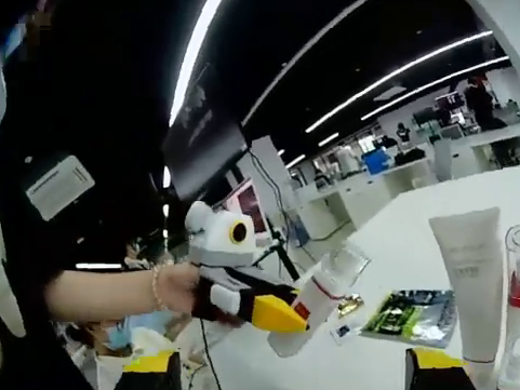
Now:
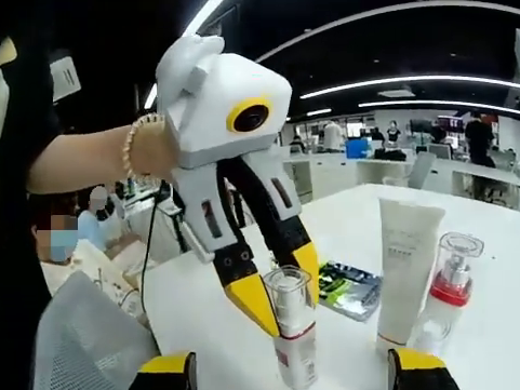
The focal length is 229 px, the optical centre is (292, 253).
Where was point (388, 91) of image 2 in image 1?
[381, 94]
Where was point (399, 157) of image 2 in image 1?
[418, 154]
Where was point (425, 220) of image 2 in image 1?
[483, 227]
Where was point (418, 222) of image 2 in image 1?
[477, 230]
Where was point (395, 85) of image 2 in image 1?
[384, 86]
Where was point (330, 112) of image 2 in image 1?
[338, 136]
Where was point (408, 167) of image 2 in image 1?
[430, 162]
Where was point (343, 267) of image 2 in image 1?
[408, 293]
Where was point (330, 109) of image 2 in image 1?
[337, 133]
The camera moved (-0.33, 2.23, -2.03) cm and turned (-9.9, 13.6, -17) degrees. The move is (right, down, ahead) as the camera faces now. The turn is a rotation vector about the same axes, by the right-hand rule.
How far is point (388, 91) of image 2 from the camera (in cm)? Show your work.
Same point in image 1: (381, 94)
Lens distortion: too large to triangulate
Depth by eye ≈ 407.1 cm
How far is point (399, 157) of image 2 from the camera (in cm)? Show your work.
Same point in image 1: (418, 154)
Lens distortion: too large to triangulate
Depth by eye ≈ 224.8 cm
